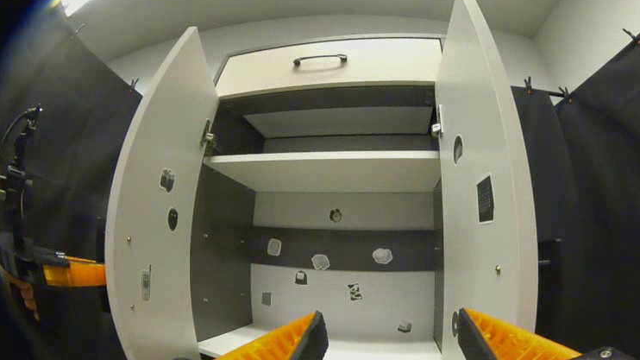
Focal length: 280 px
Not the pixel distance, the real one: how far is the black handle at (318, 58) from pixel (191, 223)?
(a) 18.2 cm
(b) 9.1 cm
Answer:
a
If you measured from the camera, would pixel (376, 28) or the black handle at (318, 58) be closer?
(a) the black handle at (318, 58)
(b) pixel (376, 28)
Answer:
a
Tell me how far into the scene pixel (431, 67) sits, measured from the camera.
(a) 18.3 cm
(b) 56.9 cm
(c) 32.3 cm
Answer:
a
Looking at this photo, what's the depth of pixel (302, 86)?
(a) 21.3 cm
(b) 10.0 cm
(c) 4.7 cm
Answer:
a
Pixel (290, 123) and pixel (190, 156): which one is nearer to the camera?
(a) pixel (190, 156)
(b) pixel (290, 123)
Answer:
a
